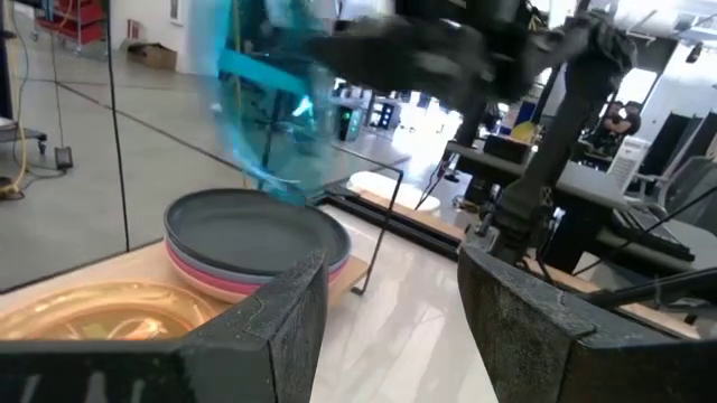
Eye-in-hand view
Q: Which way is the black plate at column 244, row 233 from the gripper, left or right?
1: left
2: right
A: 1
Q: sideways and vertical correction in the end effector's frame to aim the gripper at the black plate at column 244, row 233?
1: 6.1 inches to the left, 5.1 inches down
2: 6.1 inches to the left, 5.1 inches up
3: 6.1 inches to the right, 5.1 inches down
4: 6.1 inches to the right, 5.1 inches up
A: 1
